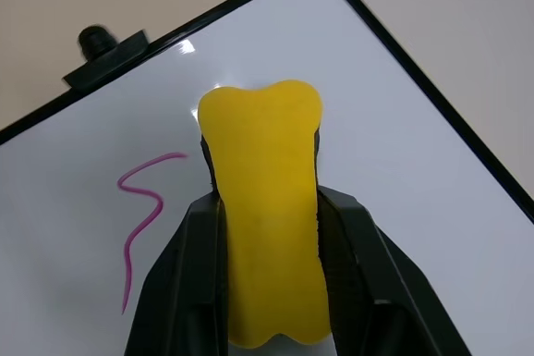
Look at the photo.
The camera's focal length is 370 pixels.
For someone facing the lens head-on, which arm, left or right, would have to reach across their body to touch the whiteboard at (38, 218)? Answer: left
Would a gripper starting at the left edge of the image have less or more risk of hitting the whiteboard at (38, 218) than one at the right edge? Answer: more
